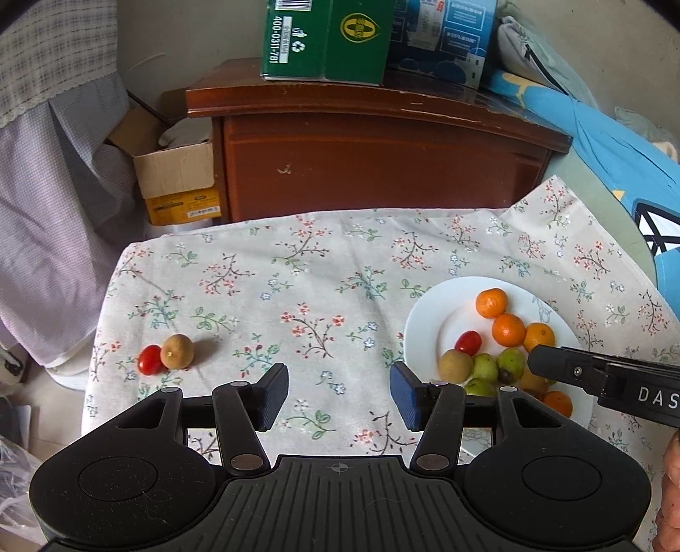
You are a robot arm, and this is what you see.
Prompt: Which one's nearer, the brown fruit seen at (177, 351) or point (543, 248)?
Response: brown fruit seen at (177, 351)

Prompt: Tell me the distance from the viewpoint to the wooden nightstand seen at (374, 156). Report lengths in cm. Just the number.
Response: 32.8

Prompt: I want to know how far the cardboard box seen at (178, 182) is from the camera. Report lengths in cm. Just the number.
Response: 40.3

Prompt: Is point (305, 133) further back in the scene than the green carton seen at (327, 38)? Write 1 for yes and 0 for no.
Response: 1

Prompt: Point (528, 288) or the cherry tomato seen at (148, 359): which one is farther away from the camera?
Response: point (528, 288)

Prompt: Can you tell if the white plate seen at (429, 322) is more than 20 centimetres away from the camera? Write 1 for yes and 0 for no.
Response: 1

